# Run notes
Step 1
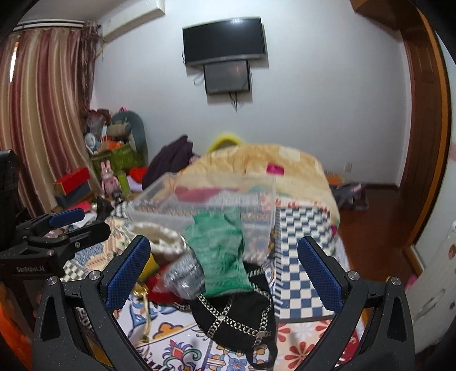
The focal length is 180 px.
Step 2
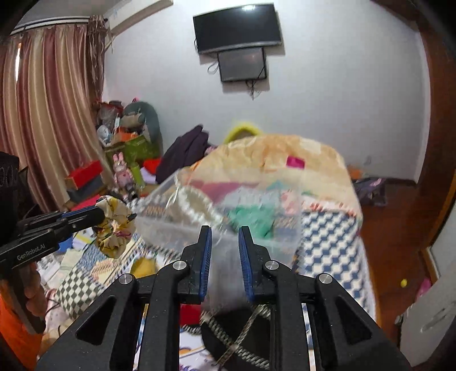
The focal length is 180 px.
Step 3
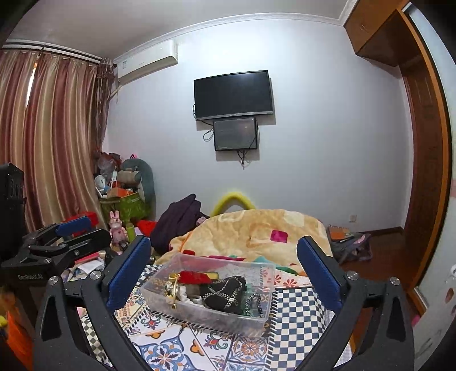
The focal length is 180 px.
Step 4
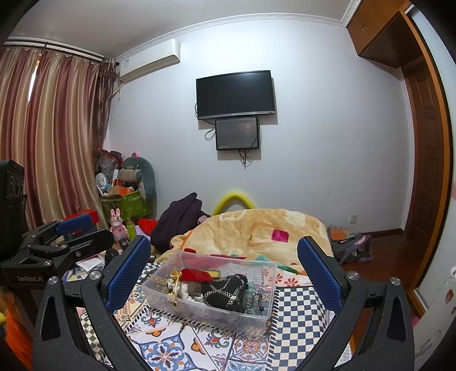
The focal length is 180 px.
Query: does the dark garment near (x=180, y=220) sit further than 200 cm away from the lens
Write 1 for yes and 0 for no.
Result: 0
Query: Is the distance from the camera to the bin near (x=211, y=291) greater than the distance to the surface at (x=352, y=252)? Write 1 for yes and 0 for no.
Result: 0
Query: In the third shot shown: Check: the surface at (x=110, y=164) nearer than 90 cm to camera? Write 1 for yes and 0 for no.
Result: 0
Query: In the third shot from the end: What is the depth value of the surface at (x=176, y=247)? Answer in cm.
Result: It's about 26.6 cm away.
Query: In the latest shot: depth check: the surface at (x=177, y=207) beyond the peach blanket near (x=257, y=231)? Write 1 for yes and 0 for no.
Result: 1
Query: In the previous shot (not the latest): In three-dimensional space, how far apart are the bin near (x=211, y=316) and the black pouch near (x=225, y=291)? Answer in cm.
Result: Around 5.6 cm.
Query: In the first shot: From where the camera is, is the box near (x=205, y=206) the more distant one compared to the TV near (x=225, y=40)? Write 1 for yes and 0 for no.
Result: 0
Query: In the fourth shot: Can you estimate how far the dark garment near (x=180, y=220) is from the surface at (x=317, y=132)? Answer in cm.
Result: Somewhere around 139.5 cm.
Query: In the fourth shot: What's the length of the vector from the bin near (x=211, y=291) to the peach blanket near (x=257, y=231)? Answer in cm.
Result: Roughly 59.8 cm in a straight line.
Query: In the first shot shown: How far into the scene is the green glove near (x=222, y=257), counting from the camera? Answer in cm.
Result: 18.4 cm, roughly.
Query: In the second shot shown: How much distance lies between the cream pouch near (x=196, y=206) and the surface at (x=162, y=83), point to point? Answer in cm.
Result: Close to 175.5 cm.
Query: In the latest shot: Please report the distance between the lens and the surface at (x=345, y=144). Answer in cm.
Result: It's about 136.0 cm away.
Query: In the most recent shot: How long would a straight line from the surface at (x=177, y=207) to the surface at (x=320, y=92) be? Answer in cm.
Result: Roughly 162.3 cm in a straight line.
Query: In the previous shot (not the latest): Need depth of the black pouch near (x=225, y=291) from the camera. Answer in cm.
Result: About 28.1 cm.
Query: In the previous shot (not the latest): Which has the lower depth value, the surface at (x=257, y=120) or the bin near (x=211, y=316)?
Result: That's the bin near (x=211, y=316).
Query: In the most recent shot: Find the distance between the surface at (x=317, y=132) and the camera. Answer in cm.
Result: I'd estimate 141.5 cm.
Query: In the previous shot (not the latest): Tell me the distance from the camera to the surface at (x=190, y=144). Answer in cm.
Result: Roughly 173.1 cm.
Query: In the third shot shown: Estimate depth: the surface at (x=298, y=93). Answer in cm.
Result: It's about 136.9 cm away.
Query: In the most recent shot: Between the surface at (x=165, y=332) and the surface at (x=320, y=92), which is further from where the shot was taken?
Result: The surface at (x=320, y=92) is the more distant one.
